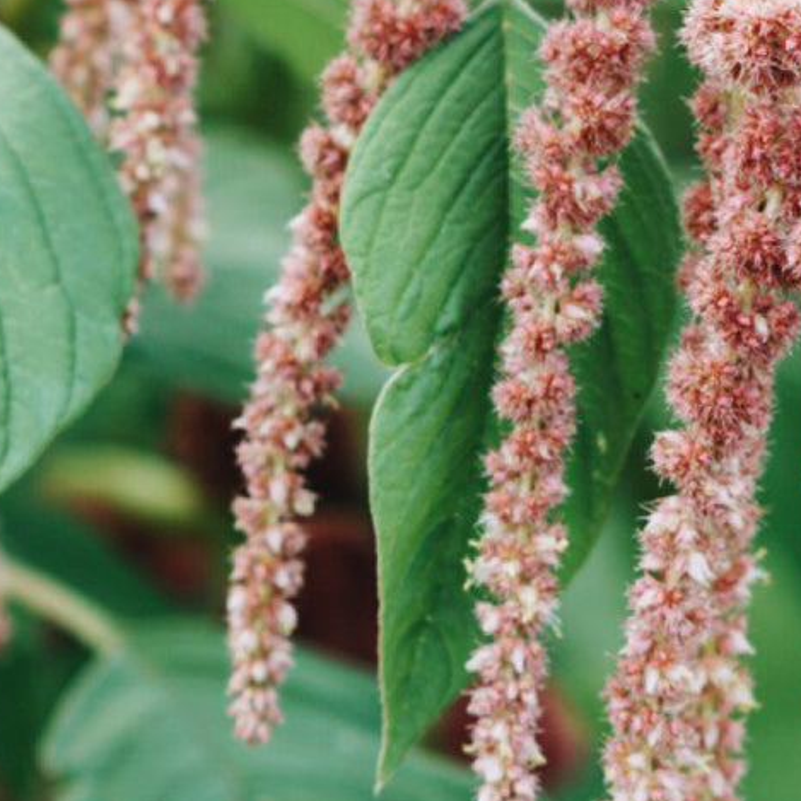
Input: Determine the length of the green leaf at <453, 340>.
Output: 10.3 cm
Input: Let me check the distance from the pink flower spike at <542, 366> to the green leaf at <453, 340>.
Output: 2.3 cm
